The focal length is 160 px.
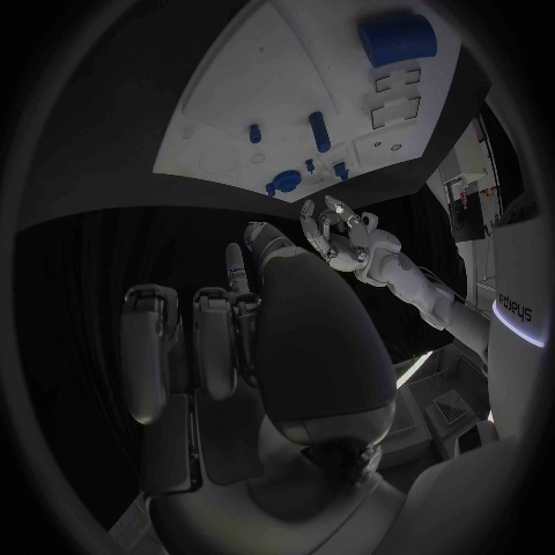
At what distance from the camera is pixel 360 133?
7.23 inches

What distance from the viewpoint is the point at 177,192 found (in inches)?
9.62

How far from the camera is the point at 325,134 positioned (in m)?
0.139

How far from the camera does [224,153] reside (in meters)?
0.191

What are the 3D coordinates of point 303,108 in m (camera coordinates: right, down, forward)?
(0.032, -0.146, 0.128)

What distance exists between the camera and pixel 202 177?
0.231 meters

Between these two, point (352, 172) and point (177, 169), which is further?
point (352, 172)

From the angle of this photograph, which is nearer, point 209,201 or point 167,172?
point 167,172

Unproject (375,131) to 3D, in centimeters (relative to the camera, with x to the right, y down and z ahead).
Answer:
(16.1, -18.6, 17.3)

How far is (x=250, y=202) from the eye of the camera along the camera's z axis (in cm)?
41.1

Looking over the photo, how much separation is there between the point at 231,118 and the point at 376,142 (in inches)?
9.35

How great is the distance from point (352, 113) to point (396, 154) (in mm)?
174

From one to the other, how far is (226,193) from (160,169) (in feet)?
0.537

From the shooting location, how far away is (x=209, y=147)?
0.556ft

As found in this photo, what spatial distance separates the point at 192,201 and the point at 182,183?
0.256ft

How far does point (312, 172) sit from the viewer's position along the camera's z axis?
0.295 m

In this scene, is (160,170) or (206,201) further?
(206,201)
